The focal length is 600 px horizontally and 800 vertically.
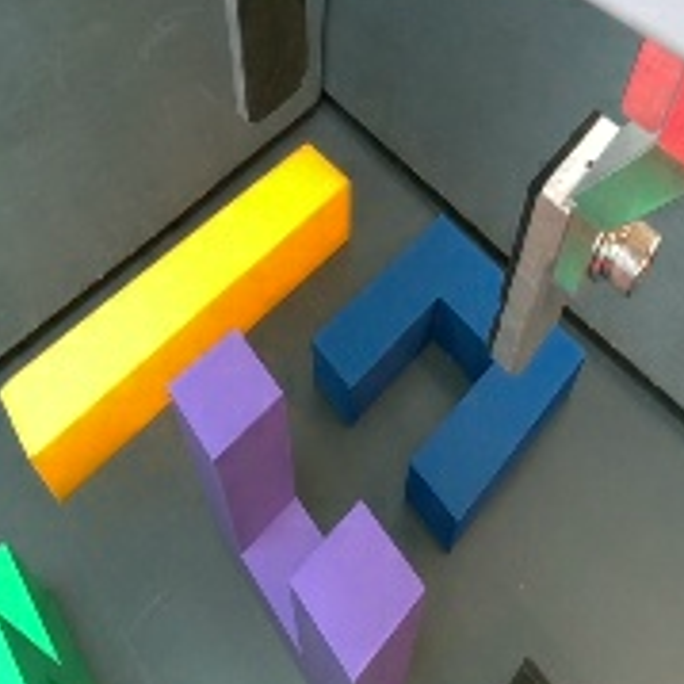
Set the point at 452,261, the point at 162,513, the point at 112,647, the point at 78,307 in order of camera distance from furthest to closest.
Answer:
the point at 78,307 > the point at 452,261 > the point at 162,513 > the point at 112,647

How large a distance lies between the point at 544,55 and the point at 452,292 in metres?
0.102

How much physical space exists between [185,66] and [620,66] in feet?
0.825

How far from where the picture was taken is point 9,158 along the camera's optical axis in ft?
1.067

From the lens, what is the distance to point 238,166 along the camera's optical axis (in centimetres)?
40.3

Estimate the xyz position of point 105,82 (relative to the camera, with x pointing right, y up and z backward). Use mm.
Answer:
(-140, 115, -349)

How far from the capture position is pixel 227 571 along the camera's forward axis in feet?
0.935

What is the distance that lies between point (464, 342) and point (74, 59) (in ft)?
0.827

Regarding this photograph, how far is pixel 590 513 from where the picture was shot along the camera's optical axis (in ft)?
0.971

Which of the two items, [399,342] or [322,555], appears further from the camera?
[399,342]

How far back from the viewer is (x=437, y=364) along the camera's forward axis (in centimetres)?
33.6

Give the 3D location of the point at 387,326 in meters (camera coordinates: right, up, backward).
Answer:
(0.024, 0.006, -0.310)

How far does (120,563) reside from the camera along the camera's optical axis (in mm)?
287

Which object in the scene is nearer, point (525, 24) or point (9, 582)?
point (9, 582)

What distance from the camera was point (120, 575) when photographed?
0.285 meters

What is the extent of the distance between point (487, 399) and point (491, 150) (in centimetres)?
12.1

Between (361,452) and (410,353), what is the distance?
0.051 meters

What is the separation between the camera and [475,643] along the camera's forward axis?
27.0 cm

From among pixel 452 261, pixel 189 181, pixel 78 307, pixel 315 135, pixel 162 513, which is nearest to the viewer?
pixel 162 513

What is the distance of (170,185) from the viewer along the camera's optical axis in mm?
374

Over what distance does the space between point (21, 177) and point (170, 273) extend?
9.7cm

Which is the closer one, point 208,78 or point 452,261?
point 452,261

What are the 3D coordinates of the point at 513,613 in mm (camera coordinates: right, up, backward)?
(79, -93, -276)
